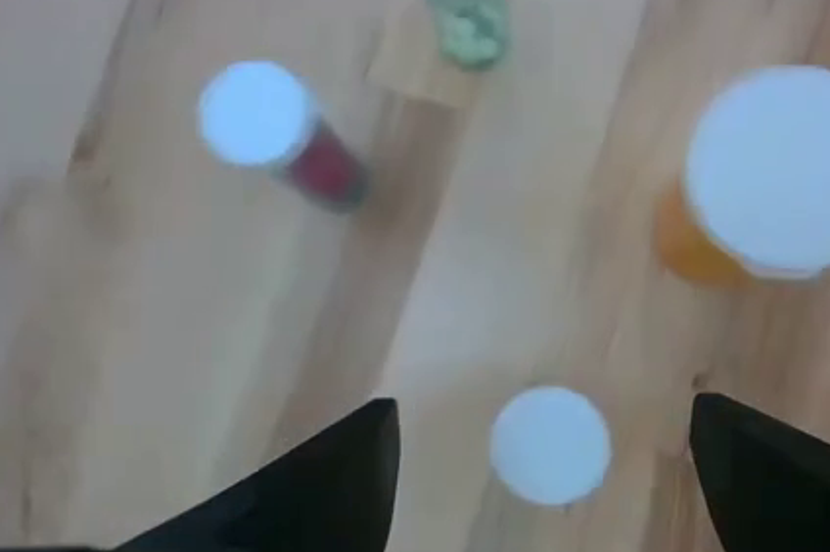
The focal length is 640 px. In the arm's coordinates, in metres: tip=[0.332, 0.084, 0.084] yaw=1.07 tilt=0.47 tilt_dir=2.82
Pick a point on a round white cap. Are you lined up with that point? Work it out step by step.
Round white cap: at (549, 435)
Going straight down, the gripper lands at: (542, 415)
Error right in the image ≈ 0.002 m
Error up in the image ≈ -0.005 m
Image right, in the arm's axes = (cos(yaw), sin(yaw)) = (cos(1.07), sin(1.07)) = (0.480, 0.877)
Image up, in the arm's axes = (-sin(yaw), cos(yaw)) = (-0.877, 0.480)
Move = error right · image right + error up · image up = 0.002 · (0.480, 0.877) + (-0.005) · (-0.877, 0.480) = (0.005, -0.001) m
New position = tip + move = (0.332, 0.084) + (0.005, -0.001) = (0.337, 0.083) m
Length of the move = √(0.005² + (-0.001)²) = 0.005 m
Lined up (within 0.02 m)? 0.005 < 0.02, so yes
